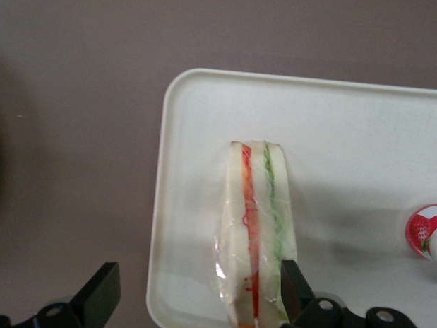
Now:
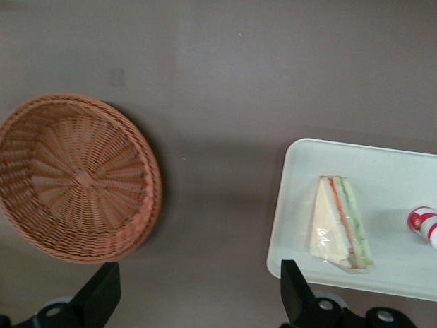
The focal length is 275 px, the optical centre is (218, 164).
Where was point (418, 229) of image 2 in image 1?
[426, 248]
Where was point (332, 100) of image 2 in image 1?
[245, 0]
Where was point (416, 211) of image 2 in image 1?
[421, 211]
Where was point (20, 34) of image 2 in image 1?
out of view
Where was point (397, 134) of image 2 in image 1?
[372, 59]
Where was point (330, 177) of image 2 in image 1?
[247, 143]
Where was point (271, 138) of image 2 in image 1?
[147, 77]
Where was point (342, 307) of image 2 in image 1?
on the gripper
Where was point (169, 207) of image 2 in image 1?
[2, 196]
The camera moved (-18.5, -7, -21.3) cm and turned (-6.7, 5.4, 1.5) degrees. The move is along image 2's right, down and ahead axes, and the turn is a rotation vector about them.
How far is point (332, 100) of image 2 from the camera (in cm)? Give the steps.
In image 1: (245, 0)
Lens distortion: small
Without the rotation = (245, 0) rotated by (6.7, -5.4, -1.5) degrees = (215, -47)
Parallax in y = -47 - 100 = -147 px
Pixels from centre = -47 - 164 = -211 px
Depth = (focal length × move down - pixels from centre × move ahead) / parallax = (275 × (-7) - (-211) × (-21.3)) / (-147) = (-1925 - 4494.3) / (-147) = -6419.3 / (-147) = 43.7 cm
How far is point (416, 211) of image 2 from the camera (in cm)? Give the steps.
In image 1: (421, 211)
Lens distortion: small
Without the rotation = (421, 211) rotated by (6.7, -5.4, -1.5) degrees = (382, 172)
Parallax in y = 172 - 211 = -39 px
Pixels from centre = 172 - 164 = 8 px
Depth = (focal length × move down - pixels from centre × move ahead) / parallax = (275 × (-7) - 8 × (-21.3)) / (-39) = (-1925 - (-170.4)) / (-39) = -1754.6 / (-39) = 45.0 cm
